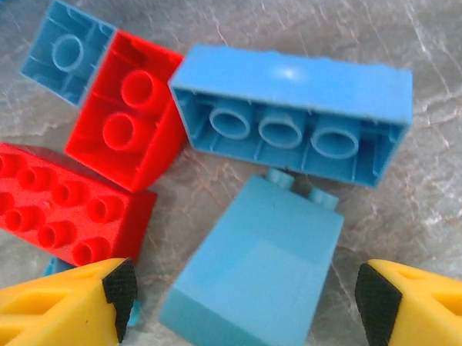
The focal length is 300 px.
Input: If this image loads line by line from the top down, which of the long blue brick at column 297, row 116 or the light blue brick at column 258, row 274 appears on screen first?
Output: the long blue brick
Input: If the robot collected items in top-down order as shown in the photo, which of the long blue brick at column 297, row 116 or the light blue brick at column 258, row 274 would be collected earlier?
Output: the long blue brick
